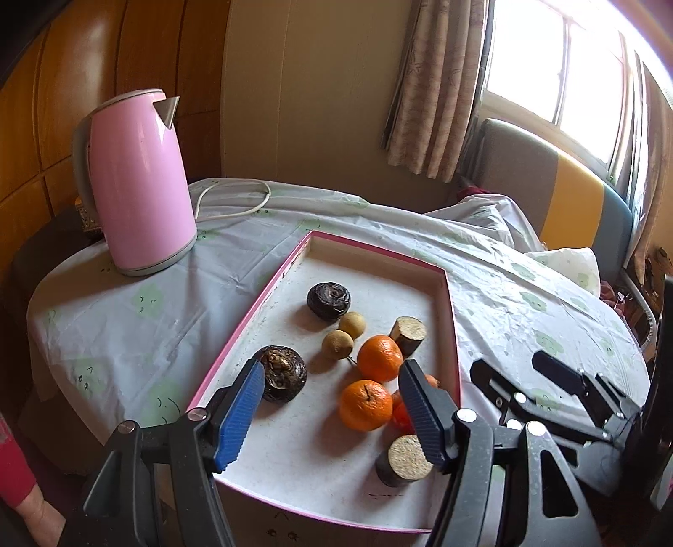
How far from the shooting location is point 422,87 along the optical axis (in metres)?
0.765

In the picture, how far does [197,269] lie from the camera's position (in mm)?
298

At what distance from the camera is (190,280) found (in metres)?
0.285

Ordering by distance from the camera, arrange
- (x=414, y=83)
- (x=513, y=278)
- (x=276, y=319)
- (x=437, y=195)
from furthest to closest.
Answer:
(x=437, y=195) → (x=414, y=83) → (x=513, y=278) → (x=276, y=319)

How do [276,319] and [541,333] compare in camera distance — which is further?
[541,333]

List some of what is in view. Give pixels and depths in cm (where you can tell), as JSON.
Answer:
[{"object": "white cord", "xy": [236, 202]}, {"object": "pink kettle", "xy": [136, 184], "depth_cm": 21.9}, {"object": "padded seat", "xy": [559, 189]}, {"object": "pink-rimmed tray", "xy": [268, 294], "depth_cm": 24.7}]

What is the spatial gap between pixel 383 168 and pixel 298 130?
515 millimetres

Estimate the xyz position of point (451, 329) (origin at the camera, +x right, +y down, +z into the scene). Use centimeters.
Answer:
(12.3, 3.6, 24.3)

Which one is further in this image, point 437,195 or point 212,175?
point 212,175

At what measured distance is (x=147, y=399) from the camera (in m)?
0.167

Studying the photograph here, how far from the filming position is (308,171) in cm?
135.6

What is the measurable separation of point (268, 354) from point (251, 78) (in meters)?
1.617

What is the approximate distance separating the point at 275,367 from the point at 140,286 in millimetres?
231

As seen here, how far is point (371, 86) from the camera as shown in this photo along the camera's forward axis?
953 millimetres

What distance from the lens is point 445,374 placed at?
0.718ft

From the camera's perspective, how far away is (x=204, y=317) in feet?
0.798

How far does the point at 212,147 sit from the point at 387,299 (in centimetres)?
161.2

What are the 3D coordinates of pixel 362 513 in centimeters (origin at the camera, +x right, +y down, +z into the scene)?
(2.2, 15.0, 12.9)
